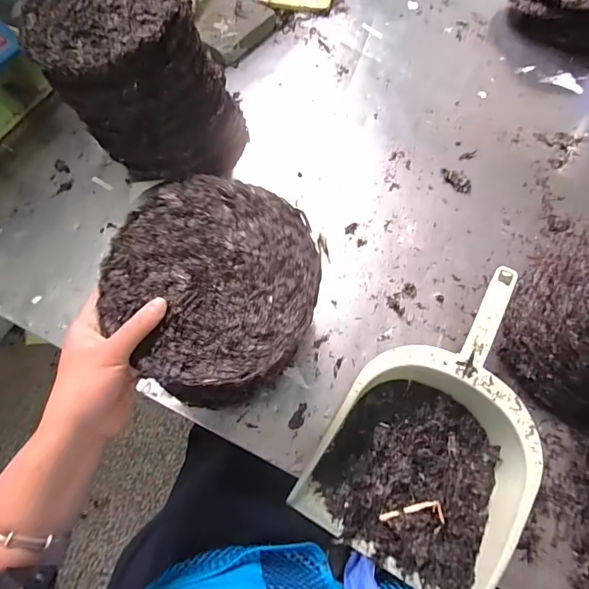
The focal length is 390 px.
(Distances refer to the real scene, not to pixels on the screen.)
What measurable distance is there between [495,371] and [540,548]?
0.634 ft

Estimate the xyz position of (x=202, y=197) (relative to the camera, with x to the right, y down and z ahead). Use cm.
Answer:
(-9.0, -9.8, 38.8)

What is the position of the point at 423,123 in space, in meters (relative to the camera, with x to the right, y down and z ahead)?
(0.232, -0.310, 0.662)

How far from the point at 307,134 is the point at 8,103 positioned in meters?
0.500

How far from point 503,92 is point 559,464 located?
24.29 inches

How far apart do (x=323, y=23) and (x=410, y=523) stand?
858 millimetres

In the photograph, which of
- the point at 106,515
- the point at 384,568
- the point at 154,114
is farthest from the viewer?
the point at 106,515

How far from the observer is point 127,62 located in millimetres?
454

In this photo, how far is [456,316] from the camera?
0.549m

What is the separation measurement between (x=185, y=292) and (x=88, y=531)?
0.979 metres

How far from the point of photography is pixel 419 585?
43.8 cm

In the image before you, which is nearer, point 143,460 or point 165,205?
point 165,205

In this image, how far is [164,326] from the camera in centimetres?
36.1

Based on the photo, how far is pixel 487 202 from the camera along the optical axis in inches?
23.40

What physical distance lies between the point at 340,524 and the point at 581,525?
276 mm

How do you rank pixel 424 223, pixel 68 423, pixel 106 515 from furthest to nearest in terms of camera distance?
pixel 106 515
pixel 424 223
pixel 68 423

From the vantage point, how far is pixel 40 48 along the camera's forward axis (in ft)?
1.527

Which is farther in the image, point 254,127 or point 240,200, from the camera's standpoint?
point 254,127

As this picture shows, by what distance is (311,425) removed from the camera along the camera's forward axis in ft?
1.661

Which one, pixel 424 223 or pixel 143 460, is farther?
pixel 143 460

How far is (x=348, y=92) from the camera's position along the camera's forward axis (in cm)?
68.8

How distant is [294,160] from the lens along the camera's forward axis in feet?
2.124

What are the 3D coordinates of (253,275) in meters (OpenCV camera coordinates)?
(-0.037, -0.020, 0.368)
